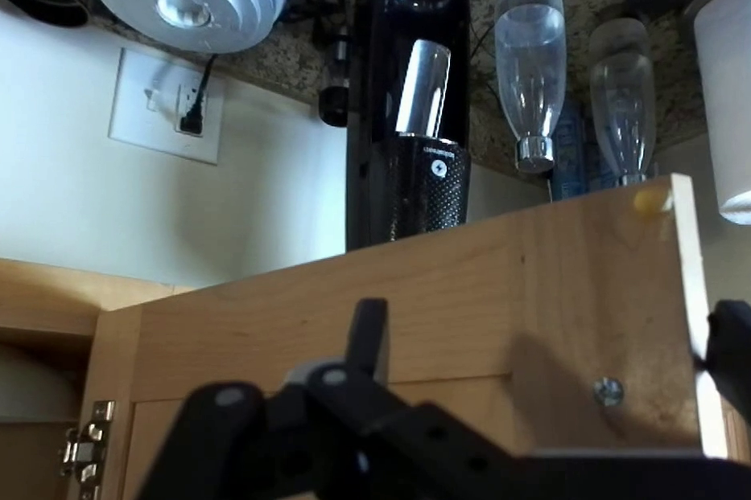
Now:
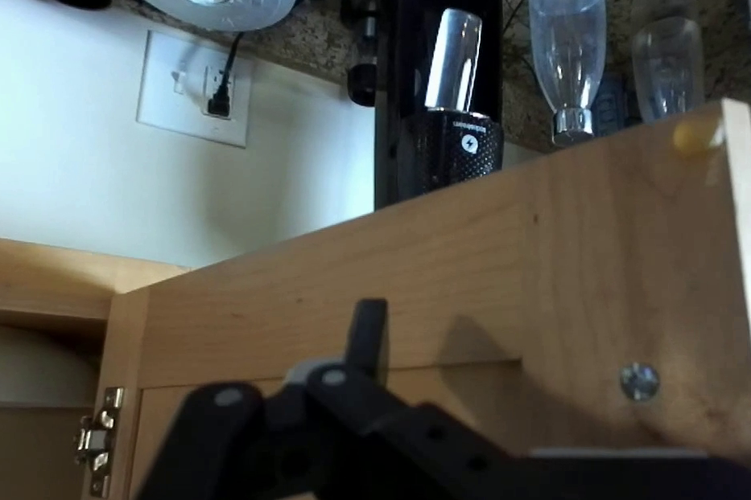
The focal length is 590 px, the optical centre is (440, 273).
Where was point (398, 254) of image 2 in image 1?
[390, 282]
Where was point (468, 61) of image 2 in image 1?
[438, 90]
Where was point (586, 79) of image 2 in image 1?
[547, 108]
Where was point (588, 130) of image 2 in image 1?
[549, 157]
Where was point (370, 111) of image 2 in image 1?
[342, 131]
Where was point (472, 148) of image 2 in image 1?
[441, 172]
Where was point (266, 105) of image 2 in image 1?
[237, 124]
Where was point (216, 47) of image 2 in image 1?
[189, 65]
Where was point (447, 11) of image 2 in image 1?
[419, 42]
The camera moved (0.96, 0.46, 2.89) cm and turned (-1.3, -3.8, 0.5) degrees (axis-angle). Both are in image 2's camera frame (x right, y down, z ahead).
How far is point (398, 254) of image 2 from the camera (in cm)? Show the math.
Same point in image 1: (390, 282)
Lens distortion: small
Without the rotation = (390, 282) rotated by (1.3, 3.8, -0.5) degrees = (429, 269)
Shift in x = 429 − 398 = 31 px
Pixels from centre = 429 − 440 = -11 px
Depth = (focal length × move right − pixels from centre × move ahead) ÷ shift = (590 × 0.96 − (-11) × 2.89) ÷ 31 = (566.4 − (-31.79)) ÷ 31 = 598.19 ÷ 31 = 19.3 cm
